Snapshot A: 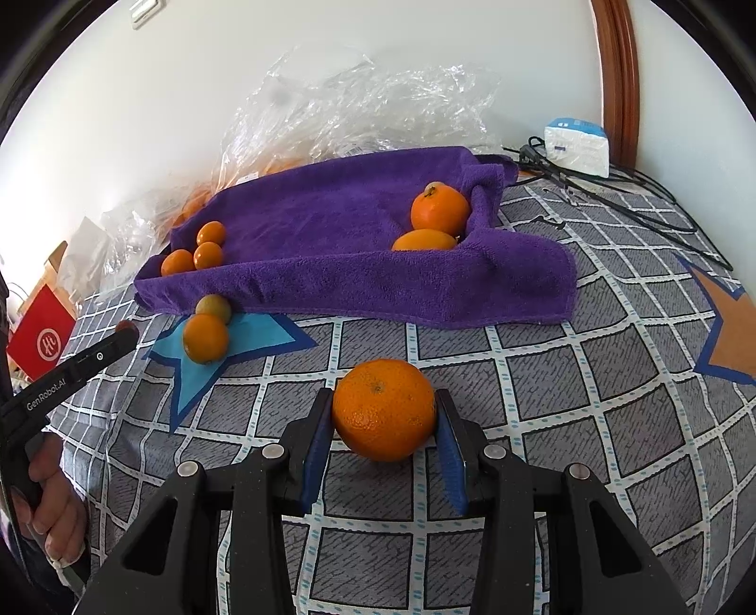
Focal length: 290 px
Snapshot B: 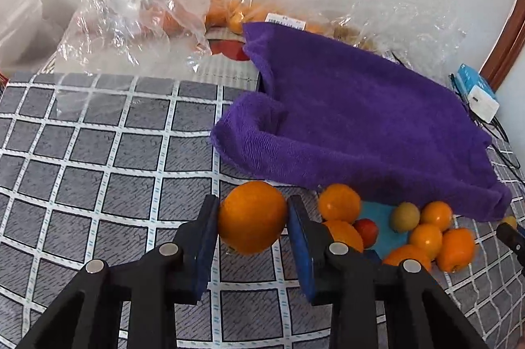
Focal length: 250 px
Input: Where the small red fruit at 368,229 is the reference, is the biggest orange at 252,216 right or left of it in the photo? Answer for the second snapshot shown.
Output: Left.
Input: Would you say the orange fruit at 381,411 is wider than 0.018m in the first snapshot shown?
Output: Yes.
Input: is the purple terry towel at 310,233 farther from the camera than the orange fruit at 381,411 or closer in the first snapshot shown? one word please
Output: Farther.
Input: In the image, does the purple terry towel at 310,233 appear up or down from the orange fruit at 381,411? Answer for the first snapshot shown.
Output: Up.
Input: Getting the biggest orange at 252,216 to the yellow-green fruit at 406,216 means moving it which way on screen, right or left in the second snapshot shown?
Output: Right.
